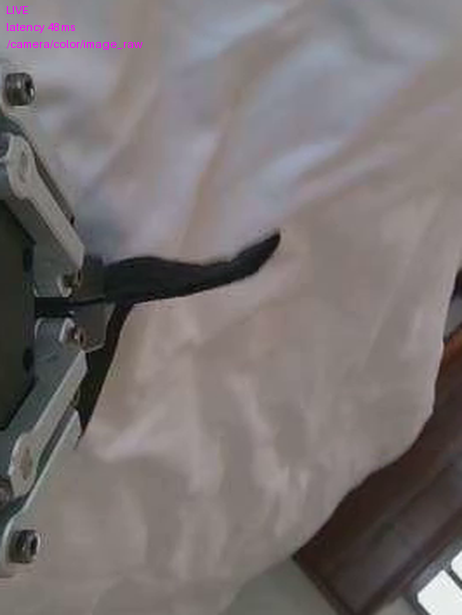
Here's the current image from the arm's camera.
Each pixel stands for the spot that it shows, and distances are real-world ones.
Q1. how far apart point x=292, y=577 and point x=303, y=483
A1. 2483 mm

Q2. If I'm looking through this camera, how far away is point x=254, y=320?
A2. 474 mm

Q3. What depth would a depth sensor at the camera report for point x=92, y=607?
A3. 680 mm

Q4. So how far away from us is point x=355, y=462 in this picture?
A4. 1279 mm

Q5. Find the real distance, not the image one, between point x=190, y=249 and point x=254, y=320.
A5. 130 mm

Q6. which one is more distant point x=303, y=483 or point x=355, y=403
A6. point x=303, y=483

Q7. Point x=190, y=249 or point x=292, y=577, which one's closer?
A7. point x=190, y=249

